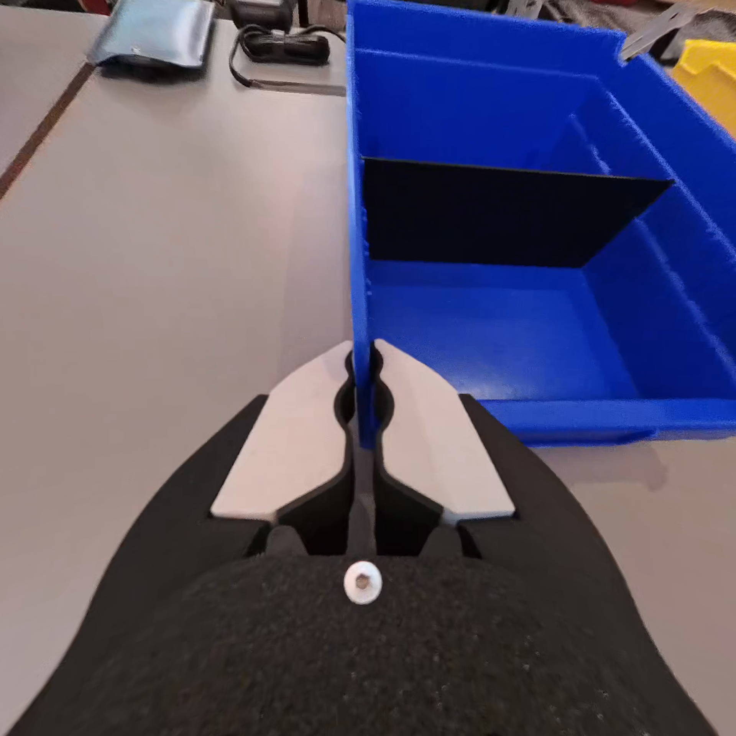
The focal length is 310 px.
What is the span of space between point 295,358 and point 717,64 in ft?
1.234

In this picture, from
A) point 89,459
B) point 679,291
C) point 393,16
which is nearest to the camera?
point 89,459

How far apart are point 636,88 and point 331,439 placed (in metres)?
0.326

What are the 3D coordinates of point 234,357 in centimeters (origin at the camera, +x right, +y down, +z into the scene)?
(-8.5, -0.6, 19.5)

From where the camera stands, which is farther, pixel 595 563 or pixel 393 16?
pixel 393 16

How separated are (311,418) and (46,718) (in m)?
0.061

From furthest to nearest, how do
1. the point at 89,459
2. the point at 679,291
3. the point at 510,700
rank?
1. the point at 679,291
2. the point at 89,459
3. the point at 510,700

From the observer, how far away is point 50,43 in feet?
1.187

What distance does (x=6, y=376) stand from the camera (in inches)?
6.93

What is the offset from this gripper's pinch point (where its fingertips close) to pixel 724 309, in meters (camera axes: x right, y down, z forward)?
(0.194, -0.021, 0.024)

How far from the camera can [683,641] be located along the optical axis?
14.9 centimetres

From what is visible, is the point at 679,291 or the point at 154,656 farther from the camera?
the point at 679,291

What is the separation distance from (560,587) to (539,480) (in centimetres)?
2.2

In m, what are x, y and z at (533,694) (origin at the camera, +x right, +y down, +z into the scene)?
(0.021, 0.041, 0.039)

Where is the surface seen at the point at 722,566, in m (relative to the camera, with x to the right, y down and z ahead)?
(0.191, 0.107, 0.166)

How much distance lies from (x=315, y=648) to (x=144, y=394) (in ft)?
0.607

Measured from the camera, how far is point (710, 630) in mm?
152

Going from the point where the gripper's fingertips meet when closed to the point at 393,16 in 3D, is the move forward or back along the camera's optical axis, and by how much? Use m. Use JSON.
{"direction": "forward", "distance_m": 0.074}

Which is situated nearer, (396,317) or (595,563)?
(595,563)

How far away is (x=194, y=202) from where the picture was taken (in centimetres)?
25.5

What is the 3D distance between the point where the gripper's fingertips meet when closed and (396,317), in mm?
82

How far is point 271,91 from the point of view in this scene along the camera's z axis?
34.6 cm

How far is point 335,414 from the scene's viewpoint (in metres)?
0.088

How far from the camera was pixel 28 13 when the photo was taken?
0.398m

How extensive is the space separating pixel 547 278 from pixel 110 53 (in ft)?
1.547

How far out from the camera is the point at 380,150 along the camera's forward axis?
0.286 meters

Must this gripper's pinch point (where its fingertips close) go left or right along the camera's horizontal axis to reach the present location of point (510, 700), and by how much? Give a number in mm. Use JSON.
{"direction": "right", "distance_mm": 19}
